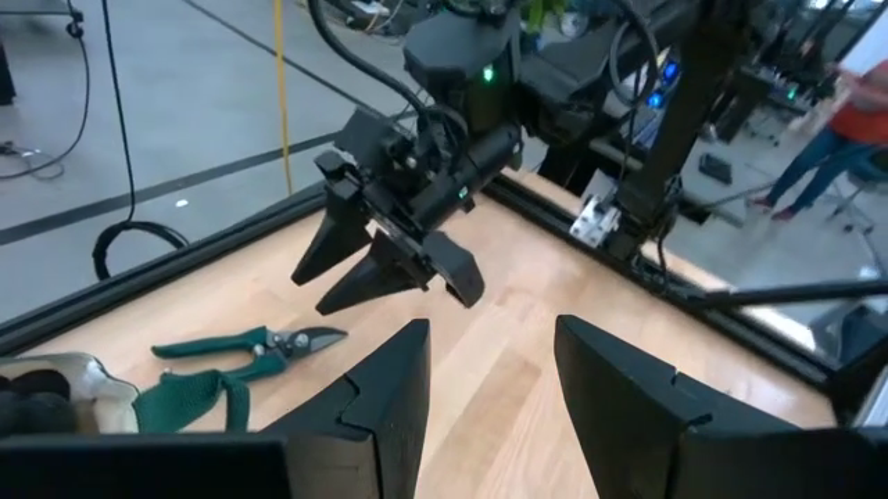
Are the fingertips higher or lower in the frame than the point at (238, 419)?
In the frame, the fingertips appear higher than the point at (238, 419).
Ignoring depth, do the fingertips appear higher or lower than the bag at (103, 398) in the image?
In the image, the fingertips appear higher than the bag at (103, 398).
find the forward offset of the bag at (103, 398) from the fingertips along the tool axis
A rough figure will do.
About 83 millimeters.
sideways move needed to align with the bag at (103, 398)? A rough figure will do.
About 179 millimeters to the left.
